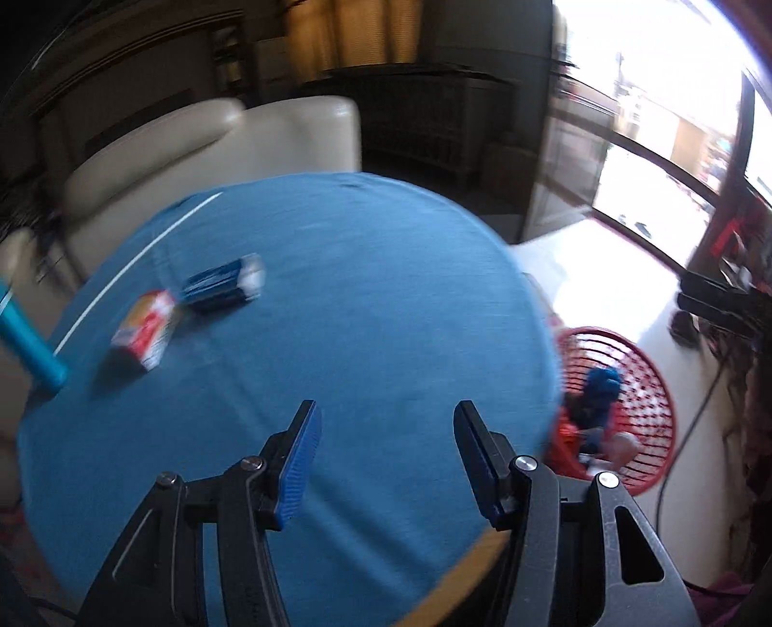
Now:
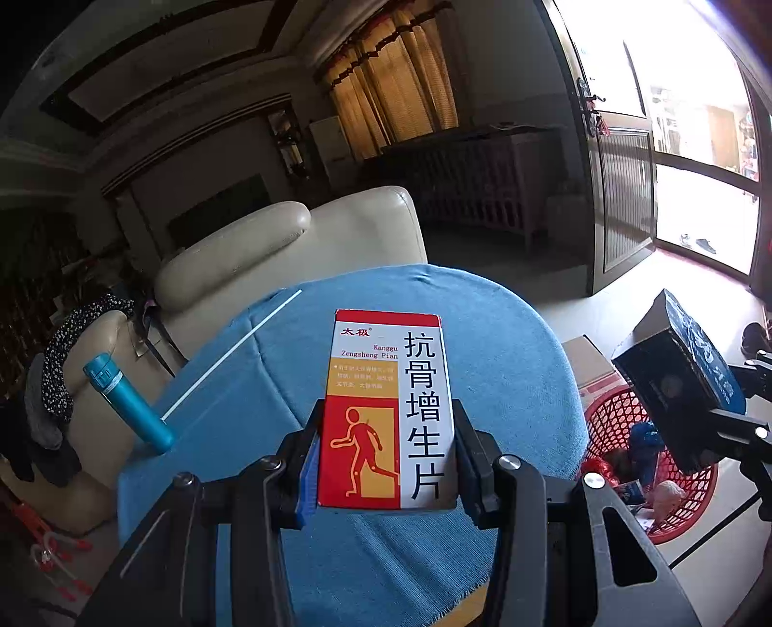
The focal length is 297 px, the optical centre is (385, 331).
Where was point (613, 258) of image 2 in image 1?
[546, 215]
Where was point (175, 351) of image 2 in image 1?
[75, 269]
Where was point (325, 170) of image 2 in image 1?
[260, 89]
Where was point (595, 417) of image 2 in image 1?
hidden
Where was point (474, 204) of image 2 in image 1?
[410, 137]
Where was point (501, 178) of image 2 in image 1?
[445, 116]
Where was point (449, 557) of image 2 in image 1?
[414, 517]
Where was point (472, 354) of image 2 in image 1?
[417, 264]
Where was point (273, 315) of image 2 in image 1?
[184, 220]
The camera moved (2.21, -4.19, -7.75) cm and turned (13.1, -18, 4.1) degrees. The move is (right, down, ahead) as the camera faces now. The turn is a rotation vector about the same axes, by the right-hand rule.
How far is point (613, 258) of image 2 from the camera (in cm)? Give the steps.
In image 1: (546, 215)
Lens distortion: too large to triangulate
Depth by eye ≈ 126.3 cm
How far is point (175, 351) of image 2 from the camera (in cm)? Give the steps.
In image 1: (75, 269)
Lens distortion: too large to triangulate
Depth by eye ≈ 74.4 cm
